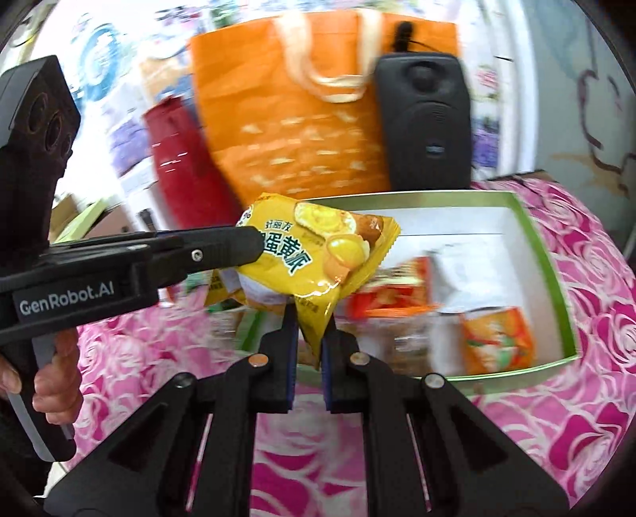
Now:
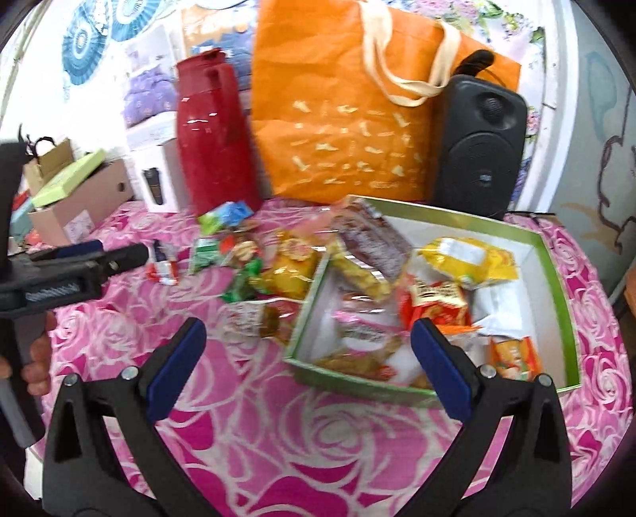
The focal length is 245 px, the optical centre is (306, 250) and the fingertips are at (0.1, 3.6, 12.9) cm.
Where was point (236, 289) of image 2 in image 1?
[217, 302]
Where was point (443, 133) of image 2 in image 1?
[382, 116]
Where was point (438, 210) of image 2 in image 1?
[389, 195]
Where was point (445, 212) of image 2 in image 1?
[398, 194]
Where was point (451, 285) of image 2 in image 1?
[404, 265]
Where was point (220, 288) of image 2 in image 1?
[207, 304]
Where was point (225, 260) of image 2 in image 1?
[207, 280]
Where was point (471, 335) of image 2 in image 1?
[428, 315]
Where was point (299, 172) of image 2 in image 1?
[263, 188]
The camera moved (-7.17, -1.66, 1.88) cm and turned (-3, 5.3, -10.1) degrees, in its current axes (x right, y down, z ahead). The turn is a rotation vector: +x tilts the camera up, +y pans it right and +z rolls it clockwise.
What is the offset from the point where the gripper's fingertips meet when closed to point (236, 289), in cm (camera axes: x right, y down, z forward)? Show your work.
Match in image 1: (217, 302)
Lens distortion: too large to triangulate
Estimated depth ≈ 26.0 cm
Right of the camera ≈ -7.8 cm
Down from the camera ≈ 4.2 cm
From the fingertips = (right, down, depth) - fingertips = (-7.8, 4.2, 26.0) - (0.1, 3.6, 12.9) = (-7.9, 0.6, 13.1) cm
Is that point where the fingertips would close? no
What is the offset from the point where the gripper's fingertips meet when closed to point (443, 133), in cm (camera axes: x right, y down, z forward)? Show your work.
Match in image 1: (382, 116)
Lens distortion: too large to triangulate
Estimated depth ≈ 23.4 cm
Right of the camera ≈ 16.3 cm
Down from the camera ≈ -14.0 cm
From the fingertips = (right, down, depth) - fingertips = (16.3, -14.0, 23.4) - (0.1, 3.6, 12.9) = (16.2, -17.6, 10.5) cm
Is that point where the fingertips would close? no
